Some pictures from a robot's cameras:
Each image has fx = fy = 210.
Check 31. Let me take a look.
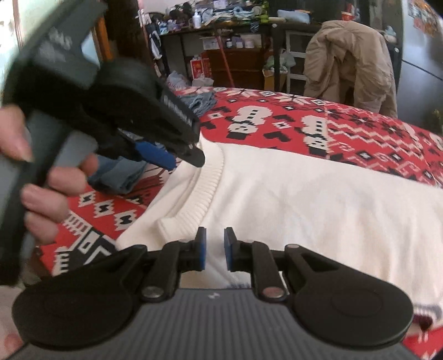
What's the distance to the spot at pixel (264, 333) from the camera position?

Maybe 3.9 centimeters.

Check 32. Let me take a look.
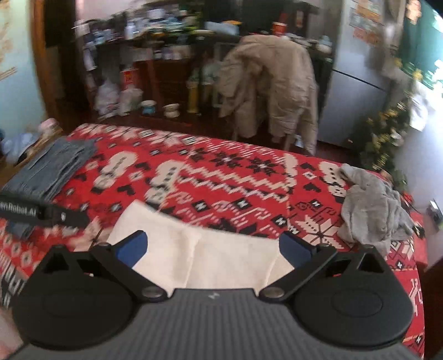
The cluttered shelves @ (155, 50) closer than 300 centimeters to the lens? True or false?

true

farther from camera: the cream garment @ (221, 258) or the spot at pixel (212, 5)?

Looks like the spot at pixel (212, 5).

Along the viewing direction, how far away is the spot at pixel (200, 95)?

It's 154.8 centimeters away.

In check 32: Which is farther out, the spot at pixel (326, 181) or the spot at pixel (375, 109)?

That would be the spot at pixel (375, 109).

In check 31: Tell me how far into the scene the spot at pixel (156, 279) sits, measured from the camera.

6.2 centimeters, roughly.

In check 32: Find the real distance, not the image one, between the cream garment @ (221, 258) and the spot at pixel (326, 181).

About 30.8 centimeters.

